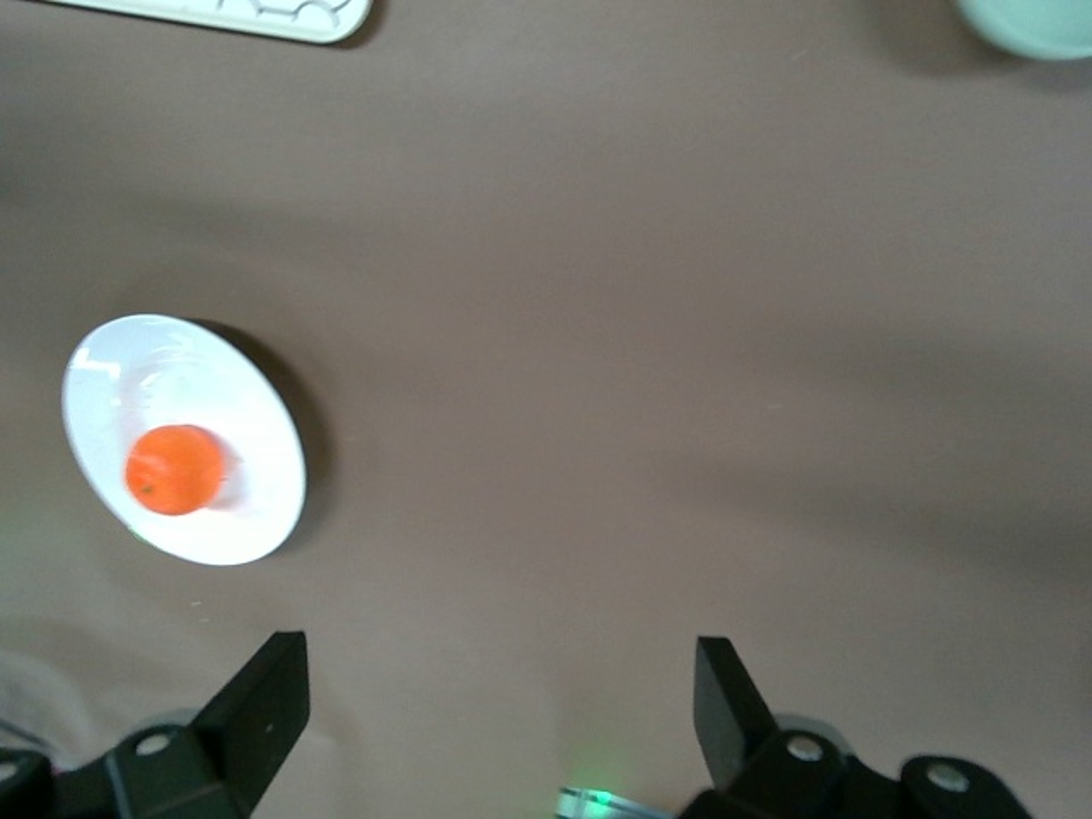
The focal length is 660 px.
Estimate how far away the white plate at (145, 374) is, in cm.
52.0
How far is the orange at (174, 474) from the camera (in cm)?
54.1
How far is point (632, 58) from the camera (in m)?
0.393
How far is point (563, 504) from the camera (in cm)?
51.3
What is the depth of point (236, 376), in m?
0.524
